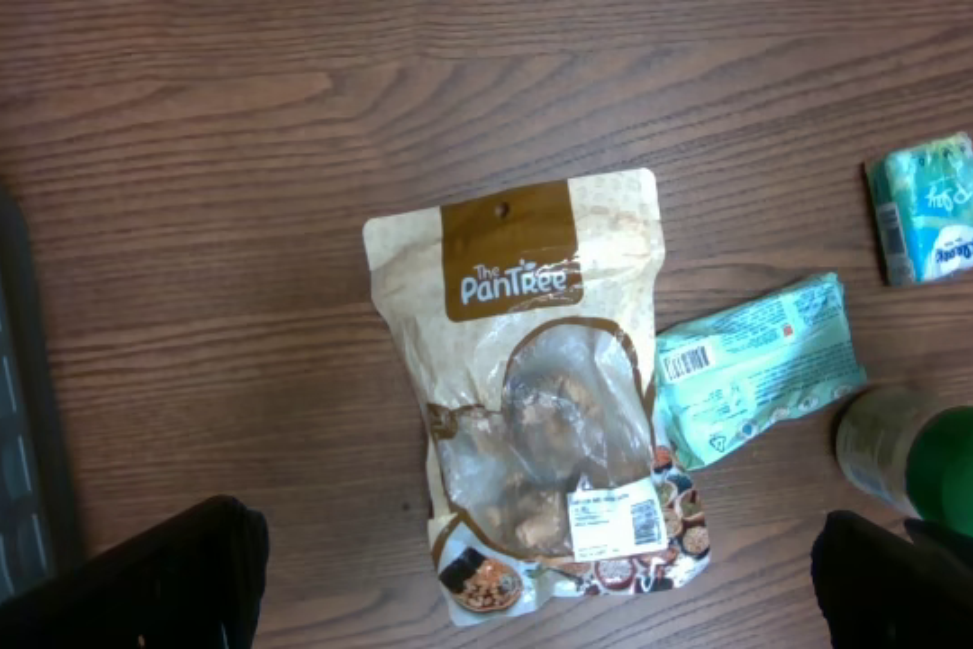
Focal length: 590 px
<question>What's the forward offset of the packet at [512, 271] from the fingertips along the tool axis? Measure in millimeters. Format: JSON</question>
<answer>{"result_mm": 202}</answer>
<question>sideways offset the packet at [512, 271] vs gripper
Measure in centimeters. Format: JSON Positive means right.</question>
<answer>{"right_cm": -1.2}</answer>
